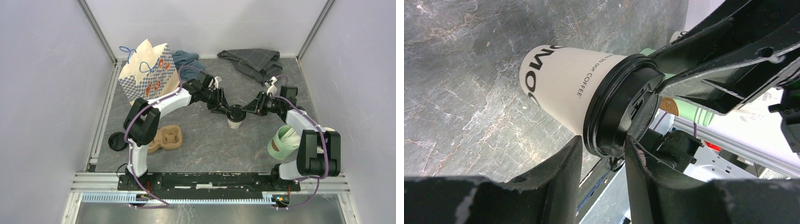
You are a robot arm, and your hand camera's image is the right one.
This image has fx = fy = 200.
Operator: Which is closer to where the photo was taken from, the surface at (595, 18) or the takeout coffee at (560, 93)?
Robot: the takeout coffee at (560, 93)
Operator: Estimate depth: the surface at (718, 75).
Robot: approx. 16.4 cm
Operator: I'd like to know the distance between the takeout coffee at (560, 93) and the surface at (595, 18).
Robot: approx. 14.3 cm
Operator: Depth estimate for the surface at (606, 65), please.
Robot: approx. 14.6 cm
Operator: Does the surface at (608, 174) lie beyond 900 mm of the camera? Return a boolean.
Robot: false
